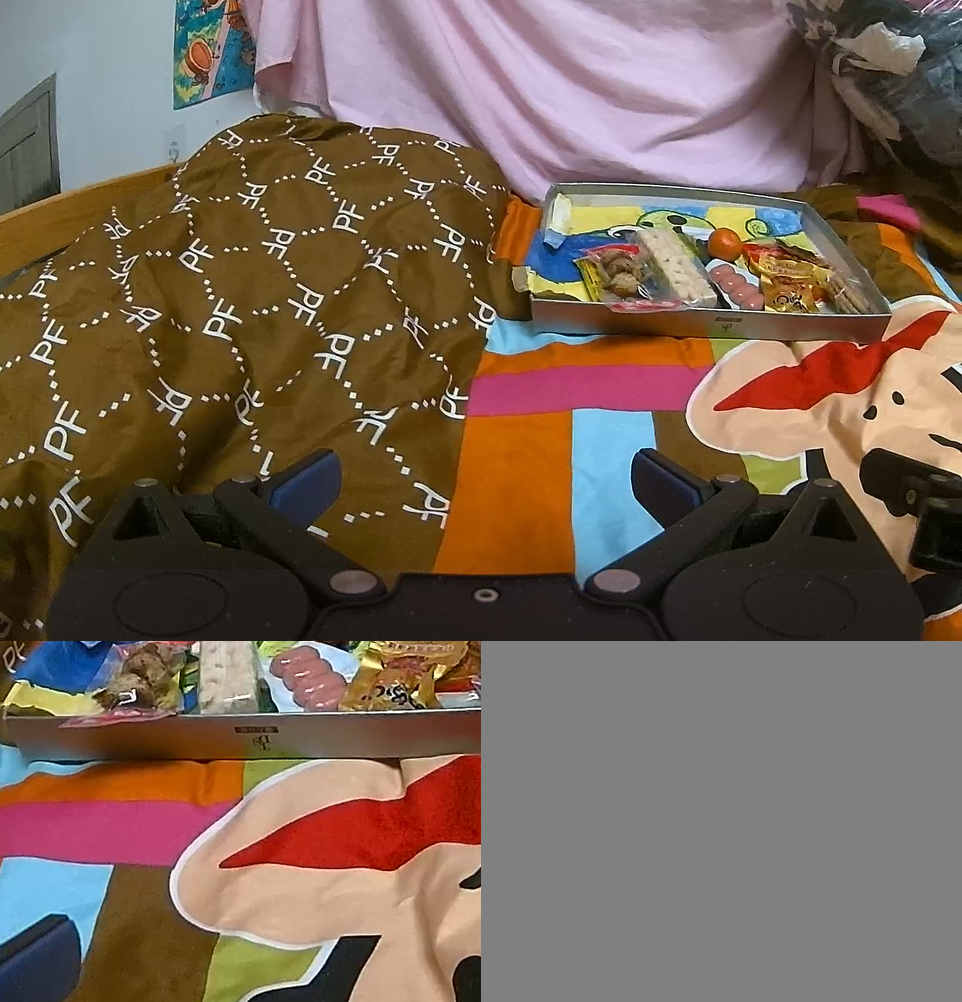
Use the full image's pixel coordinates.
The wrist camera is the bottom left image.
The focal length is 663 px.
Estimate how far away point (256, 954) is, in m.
0.277
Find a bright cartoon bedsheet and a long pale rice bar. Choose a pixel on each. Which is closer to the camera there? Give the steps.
Bright cartoon bedsheet: pixel (464, 855), depth ≈ 28.8 cm
Long pale rice bar: pixel (226, 670), depth ≈ 39.3 cm
Compare the depths: 28.8 < 39.3
Closer to the camera: bright cartoon bedsheet
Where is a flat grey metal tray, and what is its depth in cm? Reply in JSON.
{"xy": [296, 738], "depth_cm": 35.5}
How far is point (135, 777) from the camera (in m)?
0.372
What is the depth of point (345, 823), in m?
0.333
